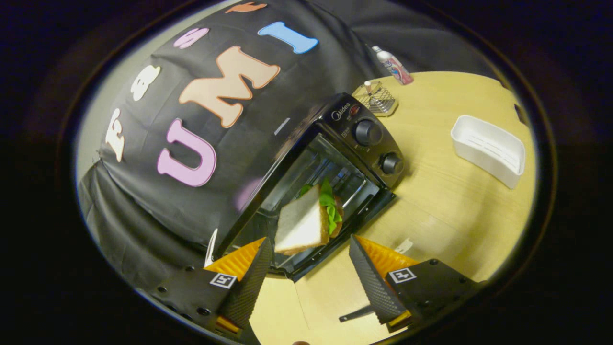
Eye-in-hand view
Let me know the depth of the black toaster oven. Use a full sentence. If it isn't there, say "absent".
The camera is separated from the black toaster oven by 16.1 centimetres.

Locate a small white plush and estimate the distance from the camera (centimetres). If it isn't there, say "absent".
absent

